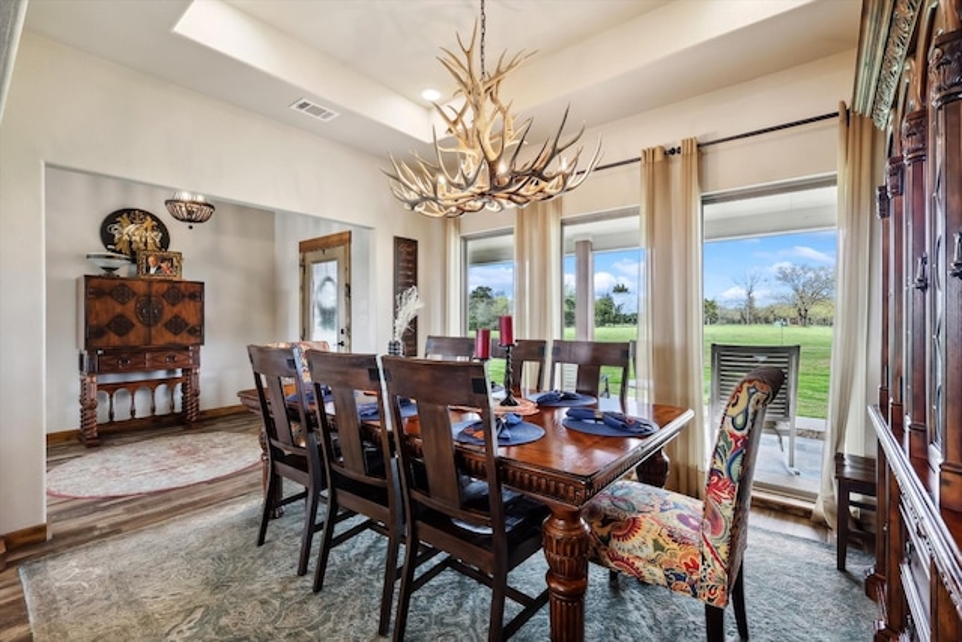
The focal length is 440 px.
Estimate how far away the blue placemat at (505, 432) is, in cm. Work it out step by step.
Edges: (454, 437), (542, 428)
Actual size: about 35.1 cm
Size in the image = sqrt((542 - 454)^2 + (437 - 428)^2) = 88 px
Depth = focal length * actual size / size in the image = 440 * 35.1 / 88 = 175.5 cm
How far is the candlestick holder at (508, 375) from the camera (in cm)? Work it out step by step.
Edges: (508, 344), (508, 406)
Actual size: about 32.3 cm
Size in the image = 406 - 344 = 62 px
Depth = focal length * actual size / size in the image = 440 * 32.3 / 62 = 229.2 cm
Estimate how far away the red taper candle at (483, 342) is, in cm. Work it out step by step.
Edges: (483, 328), (482, 361)
Actual size: about 15.9 cm
Size in the image = sqrt((483 - 482)^2 + (361 - 328)^2) = 33 px
Depth = focal length * actual size / size in the image = 440 * 15.9 / 33 = 212.0 cm
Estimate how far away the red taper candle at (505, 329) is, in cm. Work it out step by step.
Edges: (505, 314), (507, 347)
Actual size: about 15.7 cm
Size in the image = sqrt((507 - 505)^2 + (347 - 314)^2) = 33 px
Depth = focal length * actual size / size in the image = 440 * 15.7 / 33 = 209.3 cm
